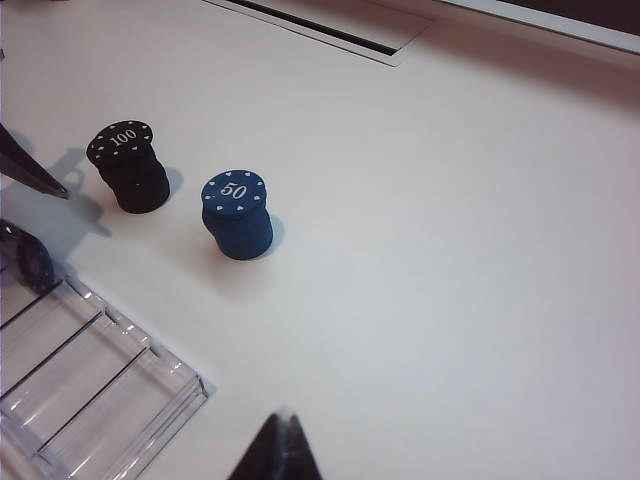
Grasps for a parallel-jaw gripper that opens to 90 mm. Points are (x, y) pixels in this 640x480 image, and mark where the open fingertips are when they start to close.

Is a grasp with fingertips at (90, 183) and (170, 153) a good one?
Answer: Yes

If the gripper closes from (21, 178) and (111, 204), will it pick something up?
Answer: No

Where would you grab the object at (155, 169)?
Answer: [[87, 191], [178, 157]]

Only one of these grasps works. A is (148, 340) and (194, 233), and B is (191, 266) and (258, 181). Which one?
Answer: B

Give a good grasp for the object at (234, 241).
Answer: [[190, 239], [287, 213]]

